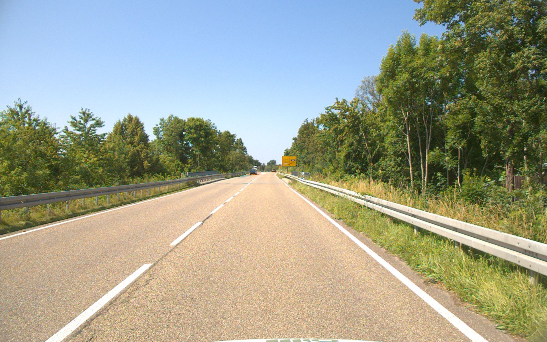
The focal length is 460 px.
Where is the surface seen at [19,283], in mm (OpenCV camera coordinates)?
(-3420, 1452, 6091)

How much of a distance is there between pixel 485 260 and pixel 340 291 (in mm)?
2088

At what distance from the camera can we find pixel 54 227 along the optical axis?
38.7ft

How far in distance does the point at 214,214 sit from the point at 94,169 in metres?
16.2

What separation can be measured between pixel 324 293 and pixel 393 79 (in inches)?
808

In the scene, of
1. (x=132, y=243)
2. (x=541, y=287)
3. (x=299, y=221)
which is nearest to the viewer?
(x=541, y=287)

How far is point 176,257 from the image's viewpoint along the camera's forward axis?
25.8 ft

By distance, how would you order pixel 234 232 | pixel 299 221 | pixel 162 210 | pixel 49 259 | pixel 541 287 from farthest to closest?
1. pixel 162 210
2. pixel 299 221
3. pixel 234 232
4. pixel 49 259
5. pixel 541 287

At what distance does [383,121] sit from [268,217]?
52.7 ft

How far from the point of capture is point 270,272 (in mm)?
6856

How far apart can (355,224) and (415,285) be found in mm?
5862

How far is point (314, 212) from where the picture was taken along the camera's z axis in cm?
1592

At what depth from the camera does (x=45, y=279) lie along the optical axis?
6.36m

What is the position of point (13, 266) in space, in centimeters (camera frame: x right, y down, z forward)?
(-413, 146, 718)

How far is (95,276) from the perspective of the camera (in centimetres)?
630

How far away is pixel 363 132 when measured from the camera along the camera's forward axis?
35.5 metres

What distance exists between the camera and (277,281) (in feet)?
20.7

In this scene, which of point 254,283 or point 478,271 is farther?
point 254,283

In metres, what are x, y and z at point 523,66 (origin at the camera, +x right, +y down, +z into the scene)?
(6.38, -2.53, 11.98)

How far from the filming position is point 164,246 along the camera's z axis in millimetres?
8999

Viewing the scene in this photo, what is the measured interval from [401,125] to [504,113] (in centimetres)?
1089

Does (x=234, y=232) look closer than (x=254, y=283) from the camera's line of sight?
No

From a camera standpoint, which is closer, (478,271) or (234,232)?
(478,271)
